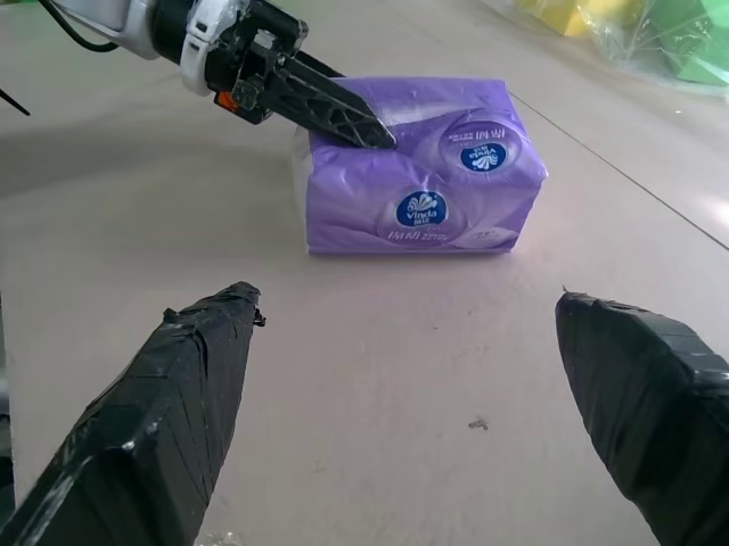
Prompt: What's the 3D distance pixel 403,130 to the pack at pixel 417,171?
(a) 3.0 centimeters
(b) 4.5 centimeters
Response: (a) 3.0 centimeters

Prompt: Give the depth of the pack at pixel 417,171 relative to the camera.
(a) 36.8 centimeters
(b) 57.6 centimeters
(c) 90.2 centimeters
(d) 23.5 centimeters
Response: (d) 23.5 centimeters

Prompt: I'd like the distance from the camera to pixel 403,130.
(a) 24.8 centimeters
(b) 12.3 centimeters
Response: (a) 24.8 centimeters

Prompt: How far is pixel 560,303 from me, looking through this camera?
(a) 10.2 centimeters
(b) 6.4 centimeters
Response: (a) 10.2 centimeters

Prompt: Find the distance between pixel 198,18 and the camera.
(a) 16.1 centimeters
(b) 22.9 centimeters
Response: (b) 22.9 centimeters

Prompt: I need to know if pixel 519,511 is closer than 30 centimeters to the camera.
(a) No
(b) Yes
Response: (b) Yes

